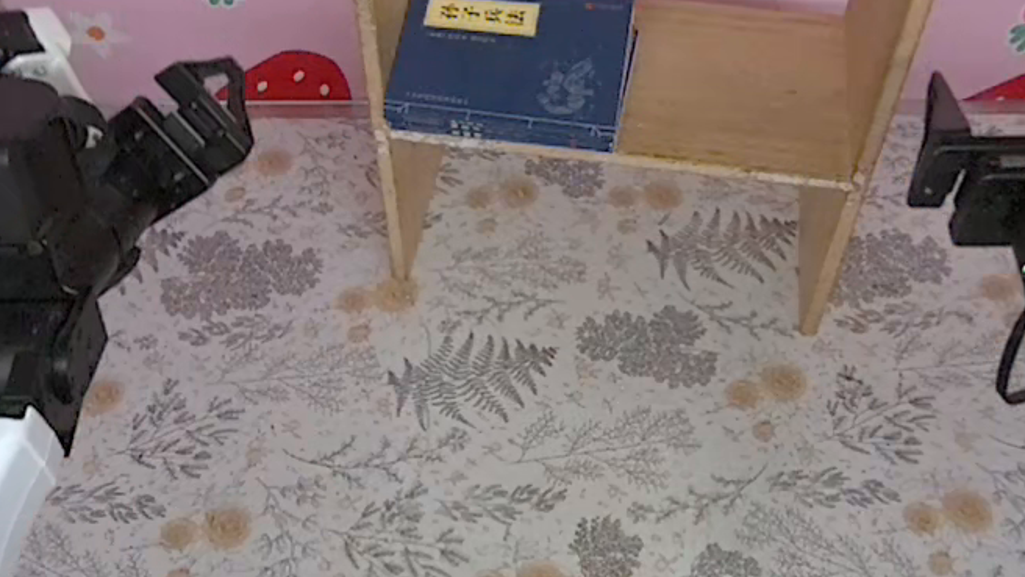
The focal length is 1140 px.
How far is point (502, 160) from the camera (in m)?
1.203
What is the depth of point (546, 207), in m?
1.163
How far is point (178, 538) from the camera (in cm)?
93.4
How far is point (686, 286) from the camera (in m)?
1.095
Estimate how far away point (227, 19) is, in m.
1.186
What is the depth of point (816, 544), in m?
0.932
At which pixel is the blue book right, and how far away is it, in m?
(535, 66), 0.913 m
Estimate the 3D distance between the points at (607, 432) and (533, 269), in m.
0.187
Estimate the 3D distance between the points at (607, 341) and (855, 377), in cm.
22.6
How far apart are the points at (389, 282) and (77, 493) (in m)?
0.329
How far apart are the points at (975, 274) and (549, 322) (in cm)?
41.9
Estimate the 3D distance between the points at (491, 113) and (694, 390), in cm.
32.1
